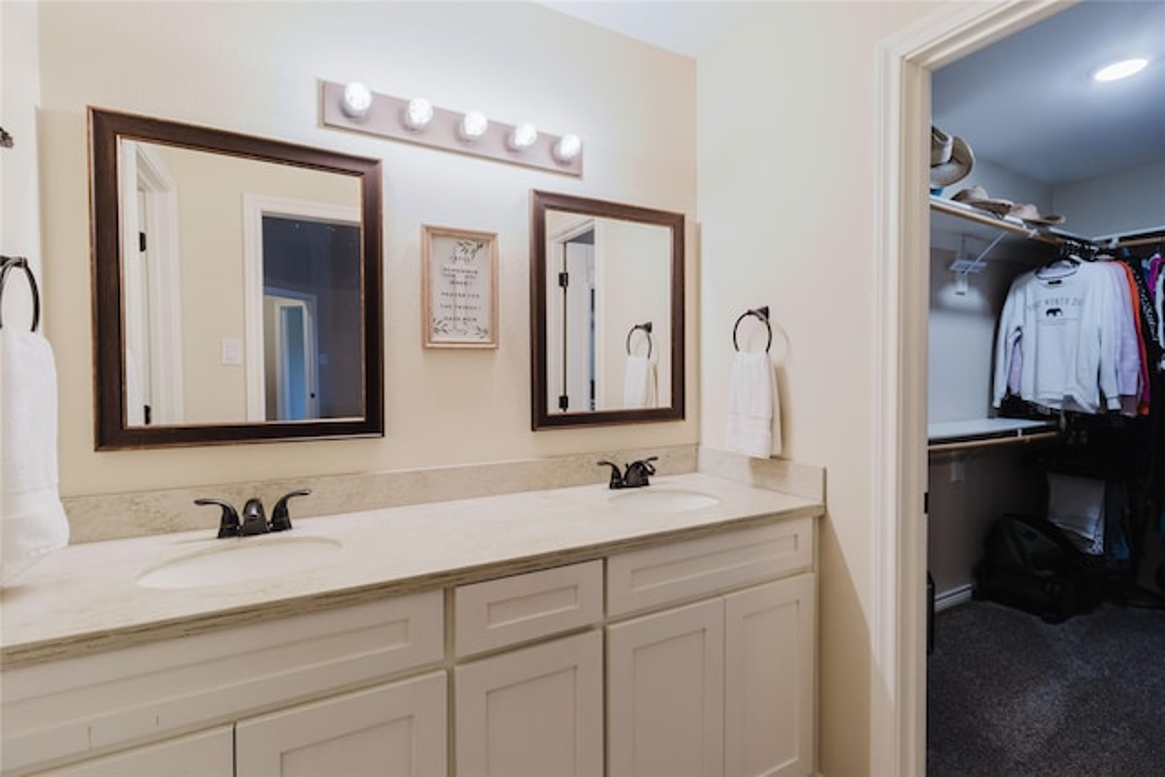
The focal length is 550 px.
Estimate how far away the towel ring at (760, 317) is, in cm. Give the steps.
Edge pixels: (766, 305), (766, 353)
True size ≈ 15.9 cm
Size in the image = 353 - 305 = 48 px
Depth = focal length × true size / size in the image = 550 × 15.9 / 48 = 182.2 cm
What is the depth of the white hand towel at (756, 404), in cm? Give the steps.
Edge pixels: (754, 351), (753, 457)
True size ≈ 34.5 cm
Size in the image = √((754 - 753)² + (457 - 351)²) = 106 px
Depth = focal length × true size / size in the image = 550 × 34.5 / 106 = 179.0 cm
